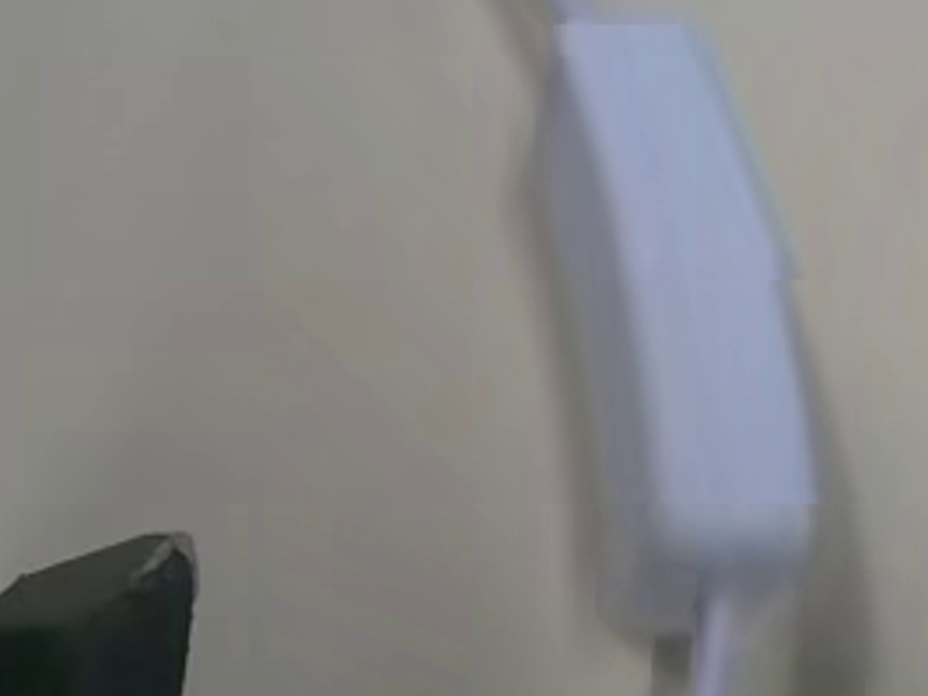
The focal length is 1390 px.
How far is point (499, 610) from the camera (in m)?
0.14
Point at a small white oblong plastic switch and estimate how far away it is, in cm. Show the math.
Location: (656, 201)
Endpoints: (574, 335), (785, 301)
Span in pixels = √((785 − 574)² + (335 − 301)²) = 214 px
Physical span ≈ 2.1 cm
Depth = focal length × physical span ÷ span in pixels = 1390 × 2.1 ÷ 214 = 13.6 cm
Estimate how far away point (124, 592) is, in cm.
8.7
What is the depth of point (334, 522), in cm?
14.1
